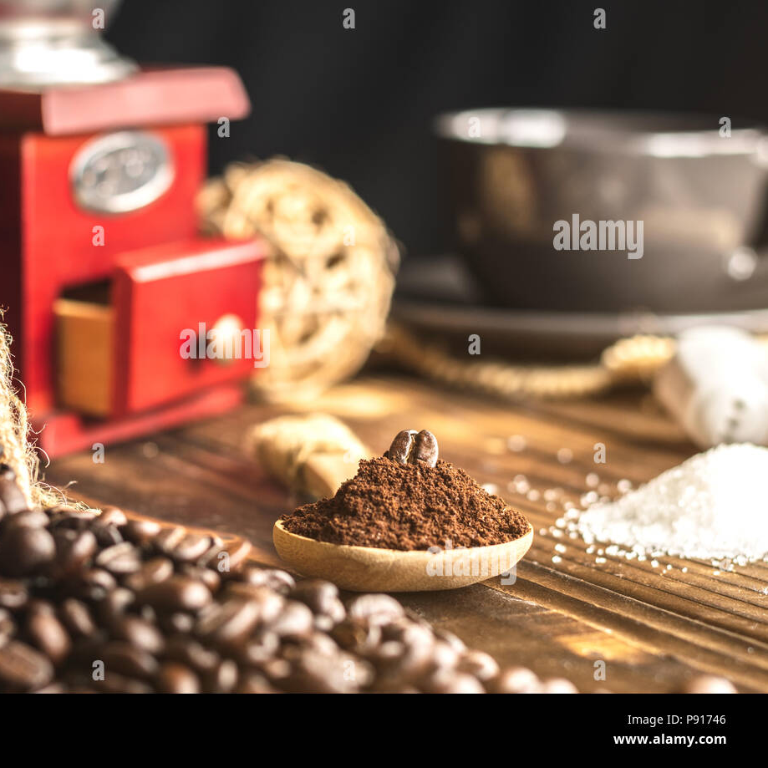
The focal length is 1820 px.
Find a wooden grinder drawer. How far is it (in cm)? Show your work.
Pixel: (160, 328)
Endpoints: (57, 387), (258, 272)
Size in the image = √((258 − 57)² + (387 − 272)²) = 232 px
True size ≈ 5.9 cm
Distance from the camera = focal length × true size / size in the image = 1820 × 5.9 / 232 = 46.3 cm
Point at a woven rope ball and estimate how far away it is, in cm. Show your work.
Pixel: (307, 270)
Endpoints: (272, 161), (341, 378)
Size in the image = √((341 − 272)² + (378 − 161)²) = 228 px
True size ≈ 6.5 cm
Distance from the camera = focal length × true size / size in the image = 1820 × 6.5 / 228 = 51.9 cm
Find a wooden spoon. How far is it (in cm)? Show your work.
Pixel: (395, 562)
Endpoints: (278, 554), (521, 558)
Size in the image = √((521 − 278)² + (558 − 554)²) = 243 px
True size ≈ 5.0 cm
Distance from the camera = focal length × true size / size in the image = 1820 × 5.0 / 243 = 37.4 cm
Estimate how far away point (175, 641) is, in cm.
33.2
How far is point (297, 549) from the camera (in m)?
0.38
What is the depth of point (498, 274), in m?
0.55
